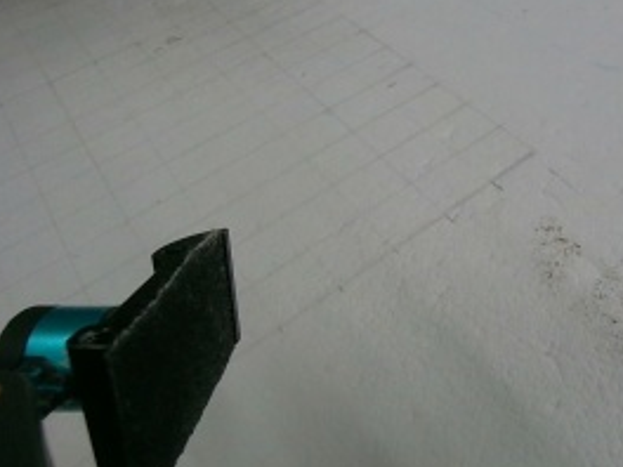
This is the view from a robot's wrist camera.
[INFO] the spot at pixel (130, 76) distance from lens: 27.2 cm
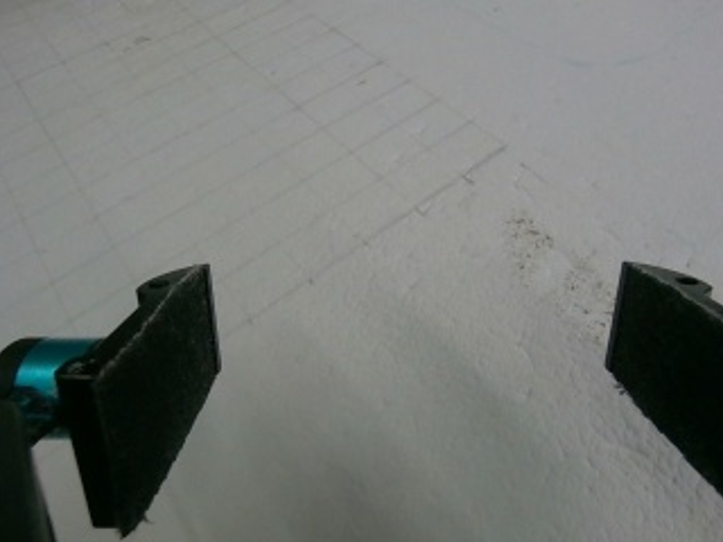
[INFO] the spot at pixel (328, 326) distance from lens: 15.4 cm
